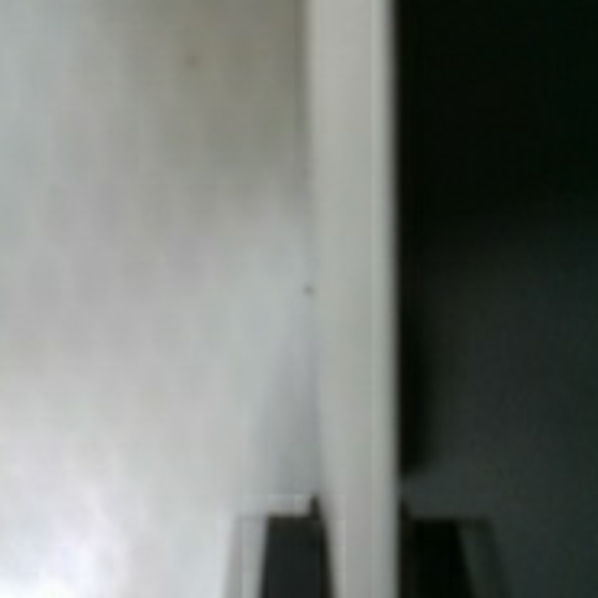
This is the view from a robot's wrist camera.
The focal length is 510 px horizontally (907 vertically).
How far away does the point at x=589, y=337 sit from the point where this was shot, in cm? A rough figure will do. roughly 9 cm
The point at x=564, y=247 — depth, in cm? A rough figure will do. roughly 9 cm
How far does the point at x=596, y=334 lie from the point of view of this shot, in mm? roughly 91 mm
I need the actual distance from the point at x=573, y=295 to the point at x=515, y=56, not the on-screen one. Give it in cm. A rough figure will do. roughly 3 cm
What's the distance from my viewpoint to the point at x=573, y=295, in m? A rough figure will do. roughly 0.09 m
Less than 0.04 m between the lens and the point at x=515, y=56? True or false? false
